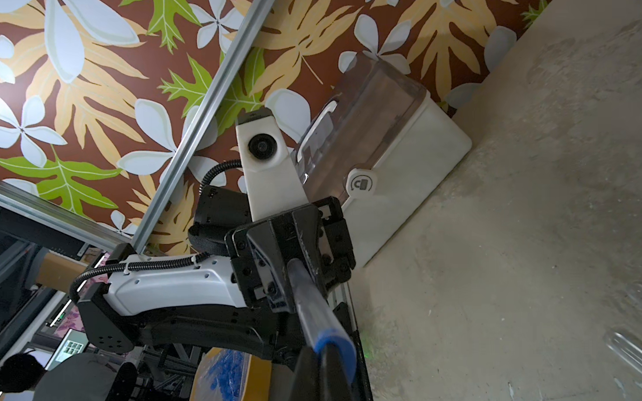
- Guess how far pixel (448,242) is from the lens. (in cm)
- 46.2 centimetres.
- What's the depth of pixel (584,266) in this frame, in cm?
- 30.5 centimetres.
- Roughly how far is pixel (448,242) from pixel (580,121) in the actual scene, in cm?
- 21.8 centimetres.
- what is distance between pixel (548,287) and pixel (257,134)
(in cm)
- 33.9 centimetres.
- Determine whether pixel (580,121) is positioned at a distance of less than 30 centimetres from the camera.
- No.
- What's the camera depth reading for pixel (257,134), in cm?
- 21.6 centimetres.
